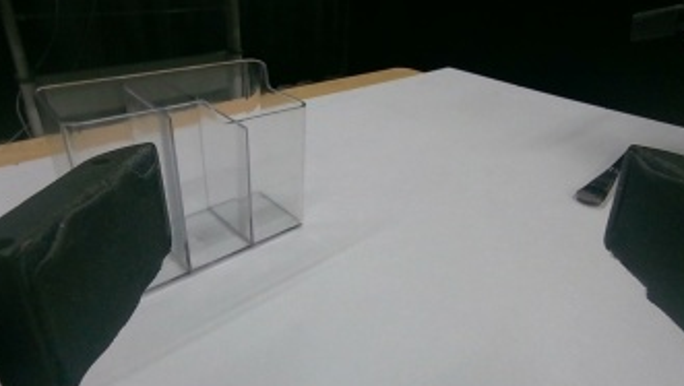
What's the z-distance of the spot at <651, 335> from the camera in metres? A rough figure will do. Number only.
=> 0.23
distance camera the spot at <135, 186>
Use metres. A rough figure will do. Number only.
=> 0.08
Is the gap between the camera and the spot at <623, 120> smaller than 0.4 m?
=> No.
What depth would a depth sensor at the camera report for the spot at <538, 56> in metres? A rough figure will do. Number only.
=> 1.05
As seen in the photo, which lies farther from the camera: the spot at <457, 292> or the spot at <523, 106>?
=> spot at <523, 106>
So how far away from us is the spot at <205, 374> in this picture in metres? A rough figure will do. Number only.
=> 0.20
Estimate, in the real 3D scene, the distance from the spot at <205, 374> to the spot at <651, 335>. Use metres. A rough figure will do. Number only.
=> 0.22
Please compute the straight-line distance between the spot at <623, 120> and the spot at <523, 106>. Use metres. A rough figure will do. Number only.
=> 0.12
